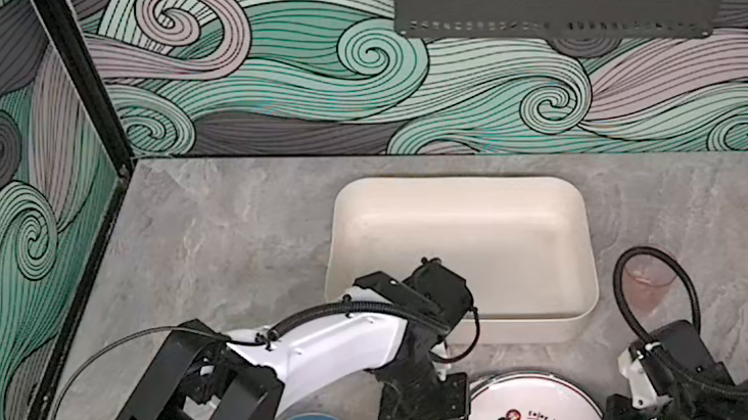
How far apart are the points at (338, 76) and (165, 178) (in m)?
0.335
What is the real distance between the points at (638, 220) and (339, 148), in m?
0.510
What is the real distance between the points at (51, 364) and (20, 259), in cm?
16.4
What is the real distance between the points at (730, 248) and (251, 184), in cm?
76.2
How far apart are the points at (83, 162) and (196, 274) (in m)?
0.283
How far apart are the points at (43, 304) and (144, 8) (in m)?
0.444
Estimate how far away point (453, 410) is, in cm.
79.7
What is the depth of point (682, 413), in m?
0.724
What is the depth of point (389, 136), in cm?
126.7
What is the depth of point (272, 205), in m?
1.188
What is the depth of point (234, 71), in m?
1.162
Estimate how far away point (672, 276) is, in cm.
87.9
